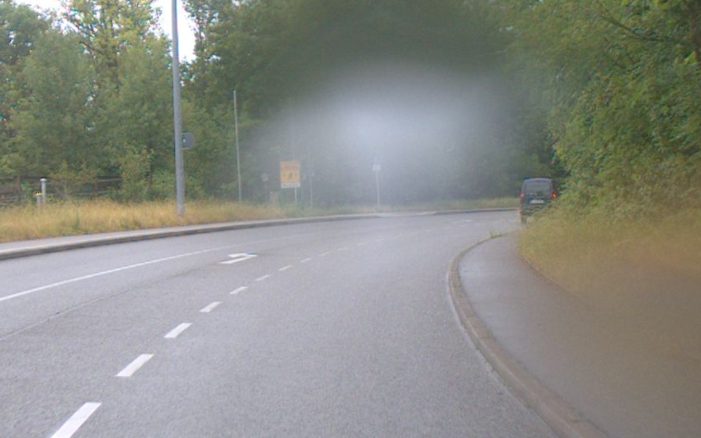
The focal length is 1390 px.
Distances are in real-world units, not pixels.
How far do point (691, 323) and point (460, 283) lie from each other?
8.67 metres

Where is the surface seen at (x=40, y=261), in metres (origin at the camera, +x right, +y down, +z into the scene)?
(-6.03, 0.79, 26.79)

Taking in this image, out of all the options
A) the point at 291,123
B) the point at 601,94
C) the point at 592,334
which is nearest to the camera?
the point at 592,334

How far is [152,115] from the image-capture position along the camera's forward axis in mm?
61678

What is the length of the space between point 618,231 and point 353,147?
5682 centimetres

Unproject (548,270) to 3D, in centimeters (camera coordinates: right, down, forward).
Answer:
(290, 71, 2077)

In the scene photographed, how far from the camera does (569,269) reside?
1907cm

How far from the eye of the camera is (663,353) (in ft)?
37.6

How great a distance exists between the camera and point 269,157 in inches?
3087

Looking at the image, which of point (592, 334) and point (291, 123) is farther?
point (291, 123)

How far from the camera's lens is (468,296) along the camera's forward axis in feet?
60.0

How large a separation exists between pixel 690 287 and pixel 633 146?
10833 millimetres

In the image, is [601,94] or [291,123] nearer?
[601,94]

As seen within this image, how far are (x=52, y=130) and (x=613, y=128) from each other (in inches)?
1579

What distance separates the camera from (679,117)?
19.7 meters

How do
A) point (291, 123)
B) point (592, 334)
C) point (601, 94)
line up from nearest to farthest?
point (592, 334), point (601, 94), point (291, 123)

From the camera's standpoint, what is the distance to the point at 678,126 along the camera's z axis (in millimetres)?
19310

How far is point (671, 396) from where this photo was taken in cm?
949

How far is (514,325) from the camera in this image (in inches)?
584

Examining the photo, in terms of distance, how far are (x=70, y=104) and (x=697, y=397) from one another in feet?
159

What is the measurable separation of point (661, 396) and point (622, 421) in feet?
3.02

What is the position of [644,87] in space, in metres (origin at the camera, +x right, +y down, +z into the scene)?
(4.12, -1.76, 19.92)
